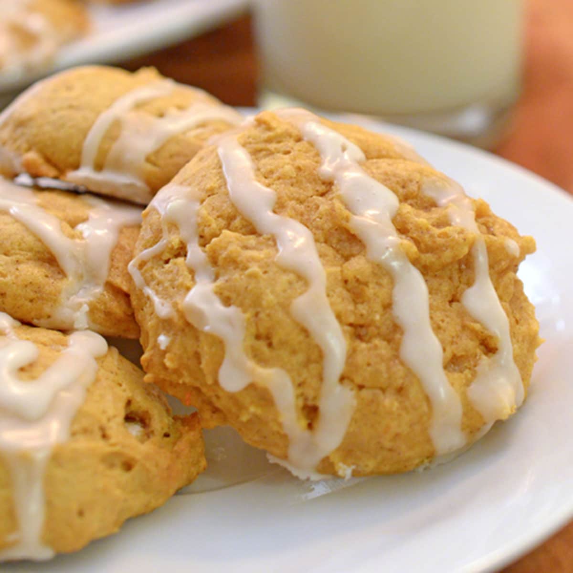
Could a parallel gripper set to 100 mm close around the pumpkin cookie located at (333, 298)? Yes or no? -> Yes.
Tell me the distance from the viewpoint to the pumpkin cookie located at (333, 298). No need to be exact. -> 18 cm.
